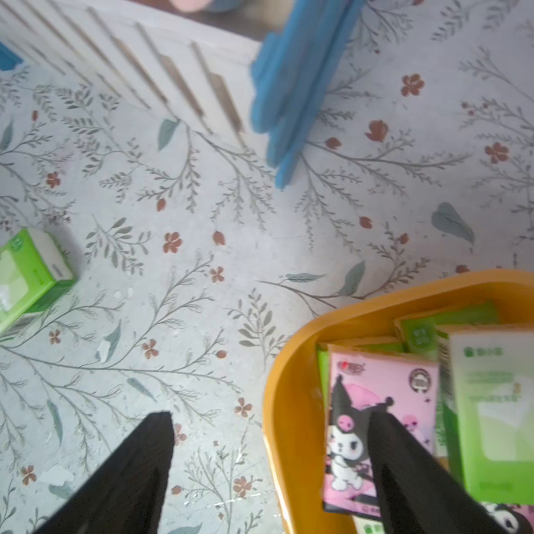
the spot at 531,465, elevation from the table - 6.0 centimetres.
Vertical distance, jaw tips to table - 12.3 centimetres.
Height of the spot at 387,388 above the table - 6.1 centimetres.
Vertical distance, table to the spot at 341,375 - 6.0 centimetres.
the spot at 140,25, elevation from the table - 10.0 centimetres.
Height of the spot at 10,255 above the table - 2.7 centimetres.
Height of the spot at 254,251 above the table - 0.0 centimetres.
